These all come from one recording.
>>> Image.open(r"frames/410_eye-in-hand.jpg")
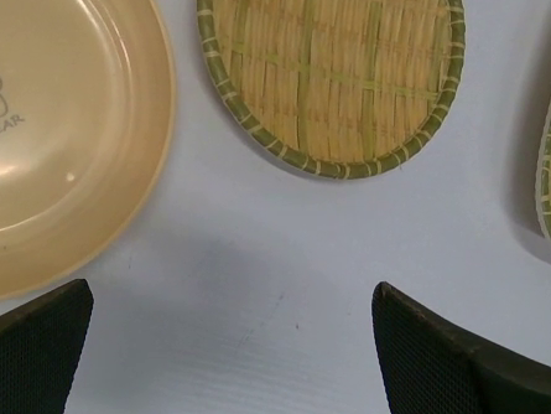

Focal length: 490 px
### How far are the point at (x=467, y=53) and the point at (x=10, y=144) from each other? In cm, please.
30.1

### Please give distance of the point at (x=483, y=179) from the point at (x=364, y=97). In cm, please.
12.1

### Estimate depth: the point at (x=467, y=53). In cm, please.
35.4

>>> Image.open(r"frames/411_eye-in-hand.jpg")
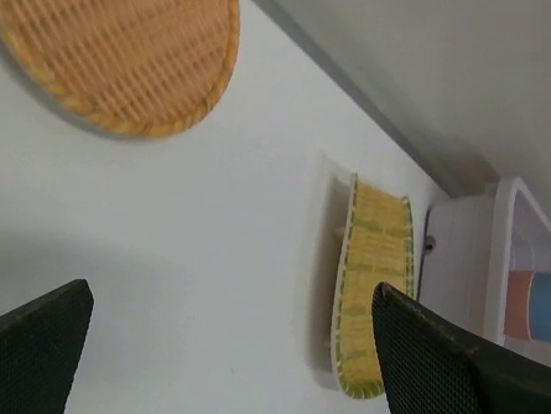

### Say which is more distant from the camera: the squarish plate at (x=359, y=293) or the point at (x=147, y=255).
squarish plate at (x=359, y=293)

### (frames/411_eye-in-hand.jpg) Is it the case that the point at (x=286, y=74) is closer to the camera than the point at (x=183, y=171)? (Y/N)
N

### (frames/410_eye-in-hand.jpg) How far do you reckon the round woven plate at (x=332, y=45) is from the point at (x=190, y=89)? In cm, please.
9.3

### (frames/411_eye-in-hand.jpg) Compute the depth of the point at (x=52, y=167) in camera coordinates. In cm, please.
25.4

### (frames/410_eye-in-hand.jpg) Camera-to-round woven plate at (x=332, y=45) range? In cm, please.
30.1

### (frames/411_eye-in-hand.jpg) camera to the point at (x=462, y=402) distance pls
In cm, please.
8.4

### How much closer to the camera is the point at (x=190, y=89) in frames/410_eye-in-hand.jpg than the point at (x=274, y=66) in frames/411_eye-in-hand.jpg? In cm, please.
13.9

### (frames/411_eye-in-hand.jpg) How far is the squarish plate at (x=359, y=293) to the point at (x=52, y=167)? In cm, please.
34.8

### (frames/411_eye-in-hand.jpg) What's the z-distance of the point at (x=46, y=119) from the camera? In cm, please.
25.2

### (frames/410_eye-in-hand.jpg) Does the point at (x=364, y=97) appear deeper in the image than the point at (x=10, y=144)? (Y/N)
Y

